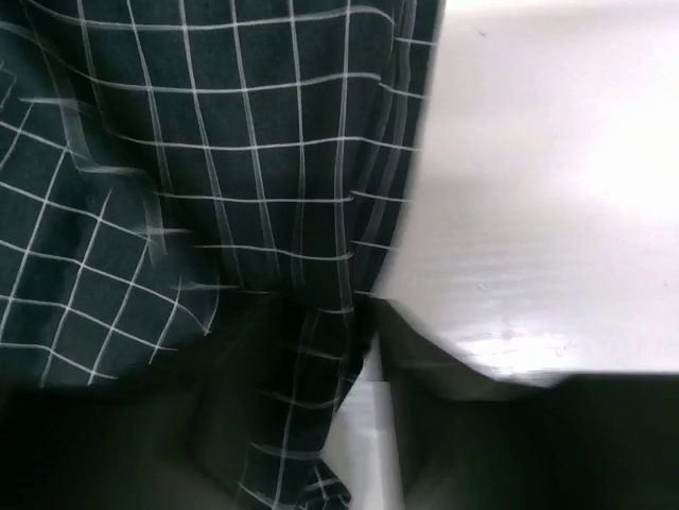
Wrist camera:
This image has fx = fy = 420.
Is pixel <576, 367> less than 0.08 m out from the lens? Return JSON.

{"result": false}

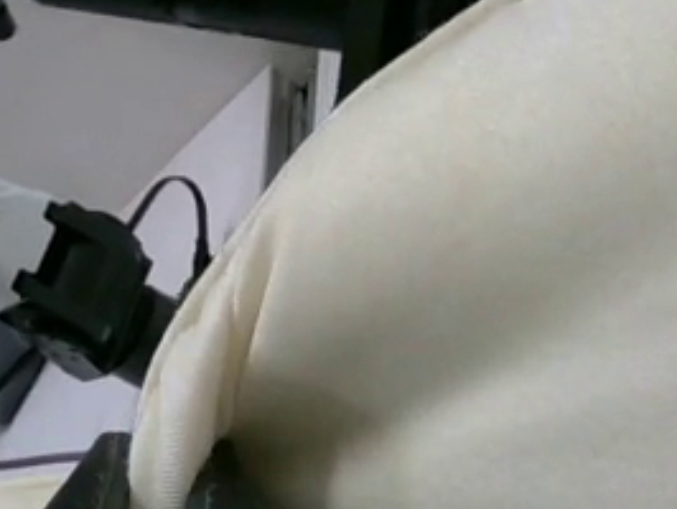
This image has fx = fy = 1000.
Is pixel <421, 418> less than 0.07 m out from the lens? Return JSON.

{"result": false}

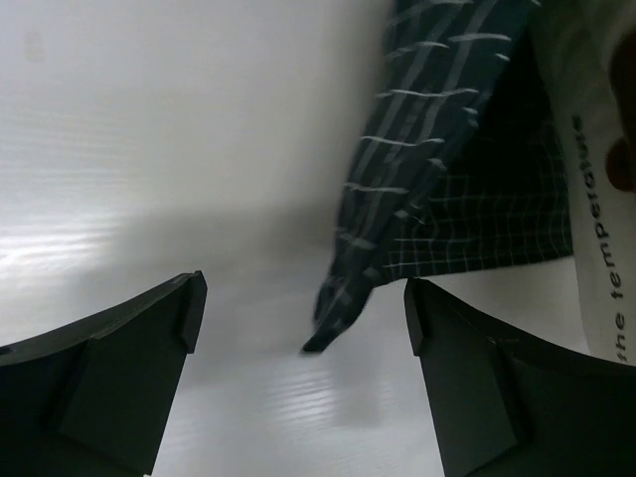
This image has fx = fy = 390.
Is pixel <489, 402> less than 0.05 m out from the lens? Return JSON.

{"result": false}

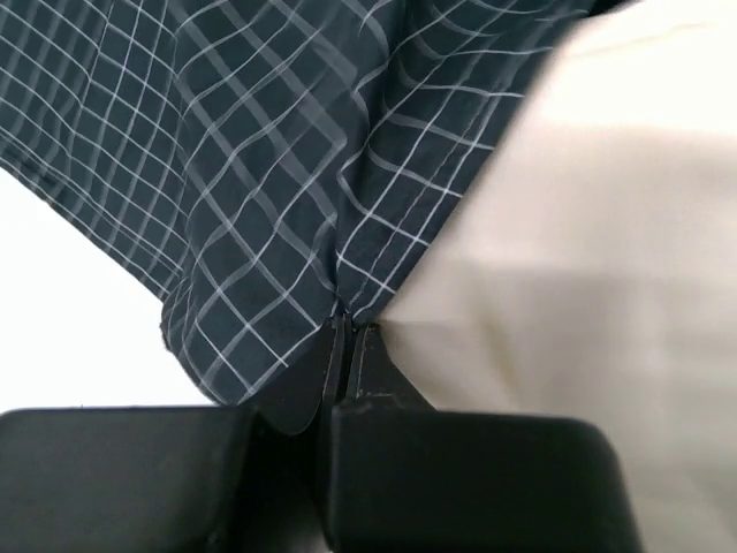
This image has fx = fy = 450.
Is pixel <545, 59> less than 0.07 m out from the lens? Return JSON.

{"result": false}

